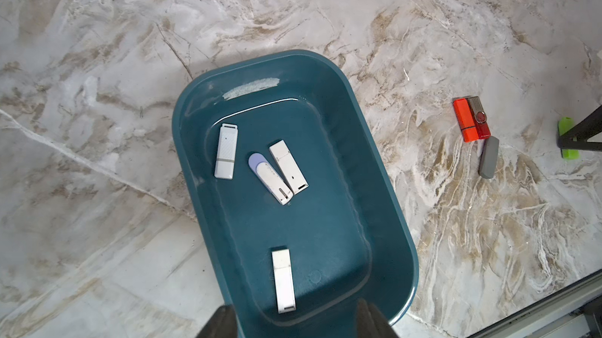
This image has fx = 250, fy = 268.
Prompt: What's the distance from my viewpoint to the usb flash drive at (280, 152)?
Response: ~27.5 cm

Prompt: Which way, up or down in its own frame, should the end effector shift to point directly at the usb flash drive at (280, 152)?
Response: Down

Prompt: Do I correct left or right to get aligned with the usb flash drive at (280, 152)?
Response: Left

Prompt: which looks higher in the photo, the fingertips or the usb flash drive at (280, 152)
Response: The usb flash drive at (280, 152)

